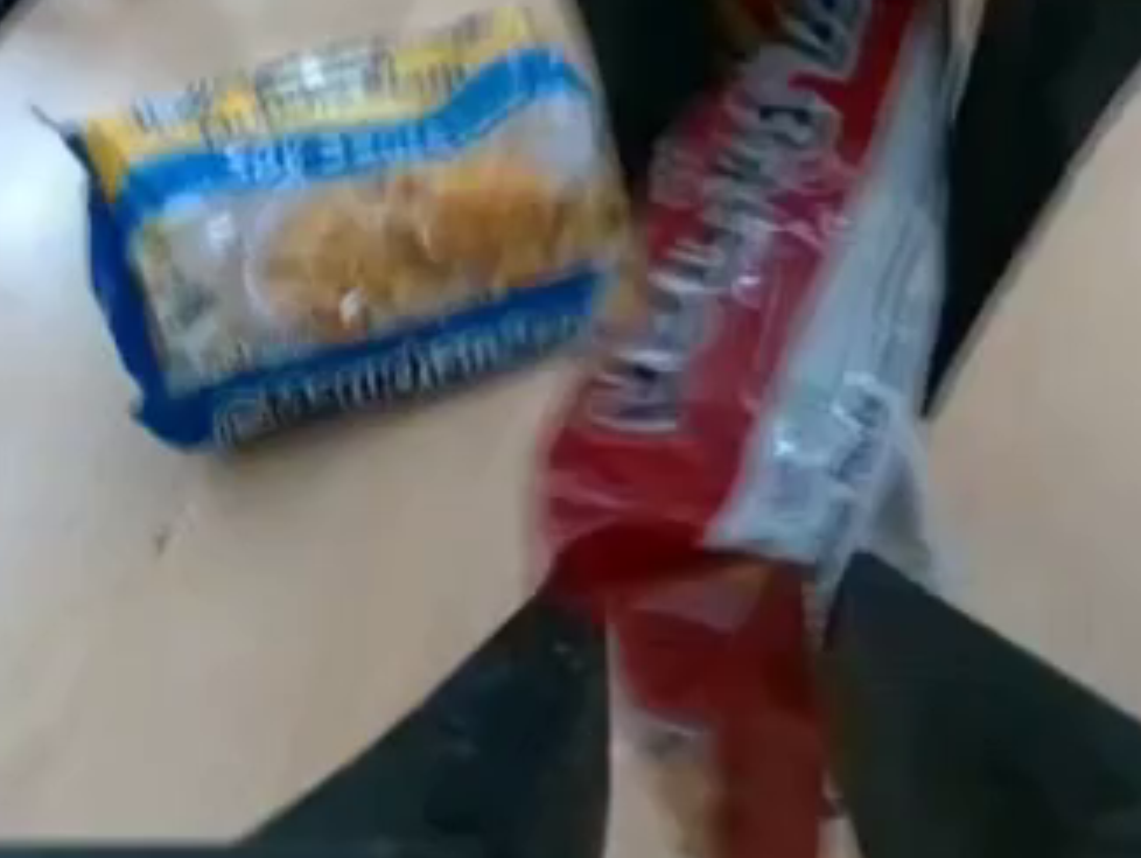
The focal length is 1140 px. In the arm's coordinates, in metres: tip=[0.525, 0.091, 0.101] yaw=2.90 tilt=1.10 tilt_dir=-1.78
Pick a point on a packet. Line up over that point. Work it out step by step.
Packet: pixel (768, 267)
Spot straight below the gripper: (696, 631)
Error right in the picture ≈ 0.009 m
Error up in the picture ≈ 0.026 m
Picture right, in the arm's axes = (cos(yaw), sin(yaw)) = (cos(2.90), sin(2.90)) = (-0.971, 0.239)
Picture up, in the arm's axes = (-sin(yaw), cos(yaw)) = (-0.239, -0.971)
Move = error right · picture right + error up · picture up = 0.009 · (-0.971, 0.239) + 0.026 · (-0.239, -0.971) = (-0.015, -0.023) m
New position = tip + move = (0.525, 0.091) + (-0.015, -0.023) = (0.510, 0.068) m
Distance to move = √((-0.015)² + (-0.023)²) = 0.027 m
Lined up before moving (within 0.02 m)? 0.027 ≥ 0.02, so no
